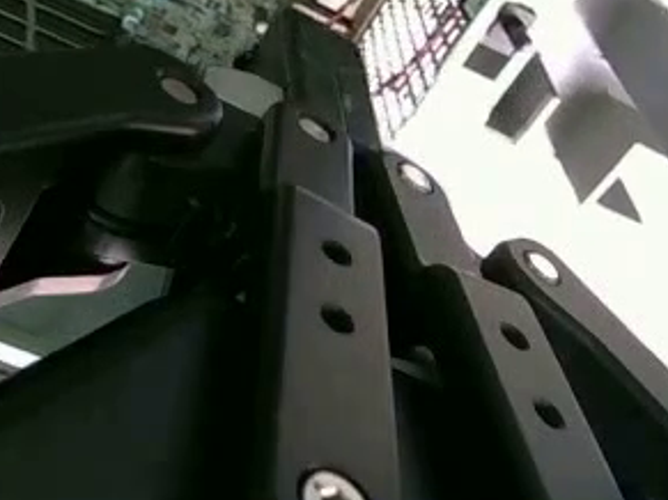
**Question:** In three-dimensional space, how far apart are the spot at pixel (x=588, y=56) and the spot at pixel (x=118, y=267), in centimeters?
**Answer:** 32.7

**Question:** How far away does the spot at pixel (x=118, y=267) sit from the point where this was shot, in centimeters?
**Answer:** 11.2

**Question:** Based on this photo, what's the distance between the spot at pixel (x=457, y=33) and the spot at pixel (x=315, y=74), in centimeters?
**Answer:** 8.2

